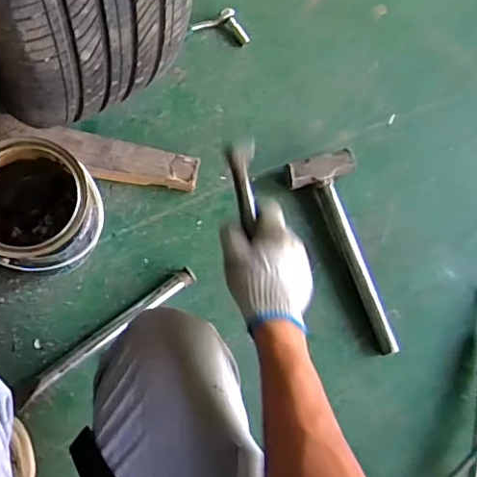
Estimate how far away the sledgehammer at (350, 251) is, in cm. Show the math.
Opposite edges: (336, 150), (384, 354)
Physical size parallel to the image plane ≈ 32.1 cm
Size in pixels = √((384 - 336)² + (354 - 150)²) = 210 px
Focal length ≈ 550 px
Distance from the camera = focal length · physical size / size in pixels = 550 · 32.1 / 210 = 84.1 cm
